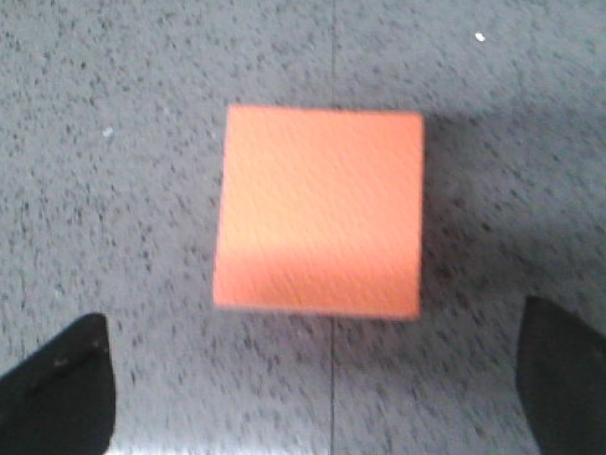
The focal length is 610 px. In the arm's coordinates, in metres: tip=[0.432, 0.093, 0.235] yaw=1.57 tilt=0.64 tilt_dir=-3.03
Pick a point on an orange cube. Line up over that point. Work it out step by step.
Orange cube: at (321, 238)
Where the gripper would land: (345, 354)
Offset right in the picture ≈ -0.003 m
Offset up in the picture ≈ 0.032 m
Picture right, in the arm's axes = (cos(yaw), sin(yaw)) = (cos(1.57), sin(1.57)) = (0.001, 1.000)
Picture up, in the arm's axes = (-sin(yaw), cos(yaw)) = (-1.000, 0.001)
Move = offset right × picture right + offset up × picture up = -0.003 × (0.001, 1.000) + 0.032 × (-1.000, 0.001) = (-0.032, -0.003) m
Goal = tip + move = (0.432, 0.093) + (-0.032, -0.003) = (0.400, 0.090) m
Length of the move = √((-0.032)² + (-0.003)²) = 0.032 m
Lined up already (within 0.02 m)? 0.032 ≥ 0.02, so no
